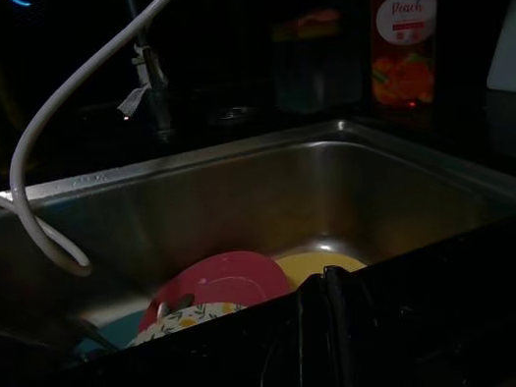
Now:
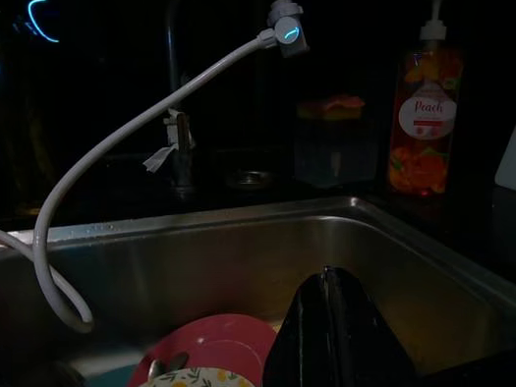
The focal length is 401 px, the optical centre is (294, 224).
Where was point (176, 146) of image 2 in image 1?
[149, 86]
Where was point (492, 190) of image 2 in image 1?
[486, 94]
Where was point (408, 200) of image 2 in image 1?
[396, 114]
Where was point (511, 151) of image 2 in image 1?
[502, 49]
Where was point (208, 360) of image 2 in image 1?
[213, 297]
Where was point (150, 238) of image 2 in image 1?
[138, 183]
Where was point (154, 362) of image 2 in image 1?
[161, 306]
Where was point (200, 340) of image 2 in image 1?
[203, 280]
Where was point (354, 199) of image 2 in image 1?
[341, 123]
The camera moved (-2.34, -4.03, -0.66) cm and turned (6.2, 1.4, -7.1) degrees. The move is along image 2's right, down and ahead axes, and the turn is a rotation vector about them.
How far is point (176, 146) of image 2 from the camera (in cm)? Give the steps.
Match in image 1: (149, 86)
Lens distortion: small
Without the rotation = (149, 86) rotated by (-6.2, -1.4, 7.1) degrees = (158, 115)
Parallax in y = 115 − 146 = -31 px
Pixels from centre = 115 − 224 = -109 px
Depth = (focal length × move down − pixels from centre × move ahead) ÷ parallax = (401 × (-4.03) − (-109) × (-0.66)) ÷ (-31) = (-1616.03 − 71.94) ÷ (-31) = -1687.97 ÷ (-31) = 54.5 cm
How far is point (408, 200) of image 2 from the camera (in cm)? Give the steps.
Match in image 1: (396, 114)
Lens distortion: small
Without the rotation = (396, 114) rotated by (-6.2, -1.4, 7.1) degrees = (393, 172)
Parallax in y = 172 − 200 = -28 px
Pixels from centre = 172 − 224 = -52 px
Depth = (focal length × move down − pixels from centre × move ahead) ÷ parallax = (401 × (-4.03) − (-52) × (-0.66)) ÷ (-28) = (-1616.03 − 34.32) ÷ (-28) = -1650.35 ÷ (-28) = 58.9 cm
